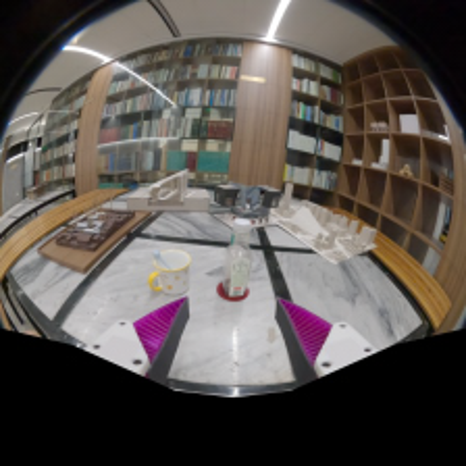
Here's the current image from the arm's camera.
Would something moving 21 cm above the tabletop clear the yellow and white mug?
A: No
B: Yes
B
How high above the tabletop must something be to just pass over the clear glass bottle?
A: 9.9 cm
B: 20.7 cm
B
